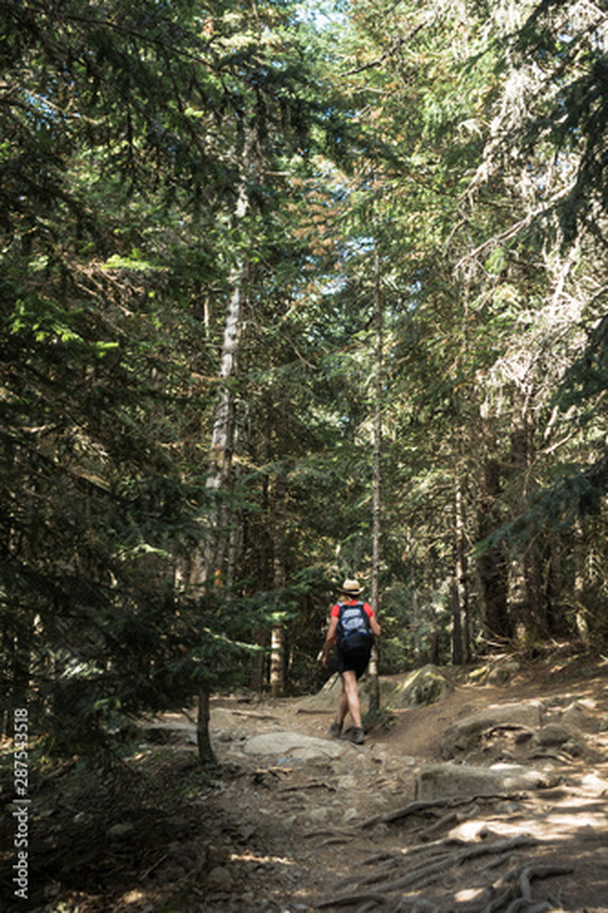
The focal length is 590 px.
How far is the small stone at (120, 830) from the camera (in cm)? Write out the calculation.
Edge pixels: (106, 835), (133, 826)
Real span ≈ 27.0 cm
Apparent span = √((133 − 106)² + (835 − 826)²) = 28 px
Distance from the camera = focal length × real span ÷ apparent span = 590 × 27.0 ÷ 28 = 568.9 cm
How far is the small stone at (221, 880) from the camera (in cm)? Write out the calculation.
Edge pixels: (207, 879), (233, 879)
Real span ≈ 21.8 cm
Apparent span = 233 − 207 = 26 px
Distance from the camera = focal length × real span ÷ apparent span = 590 × 21.8 ÷ 26 = 494.7 cm
